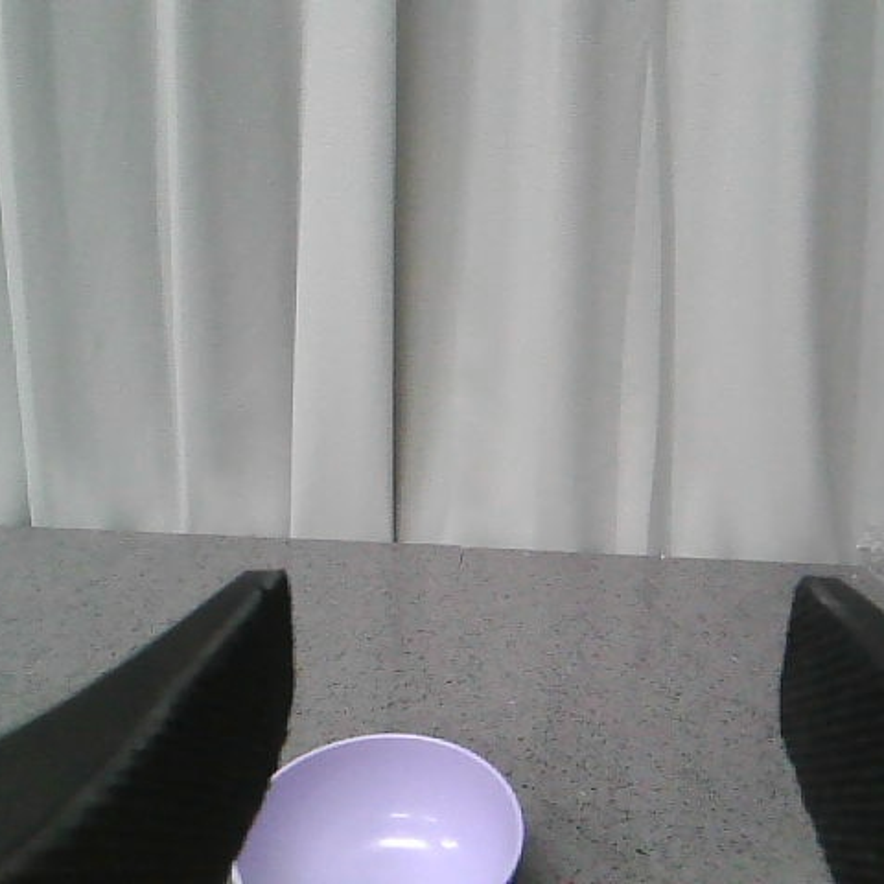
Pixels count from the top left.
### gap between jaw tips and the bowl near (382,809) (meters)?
It measures 0.417 meters.

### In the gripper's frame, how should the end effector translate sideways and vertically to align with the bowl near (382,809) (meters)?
Shift 0.084 meters left and 0.301 meters down.

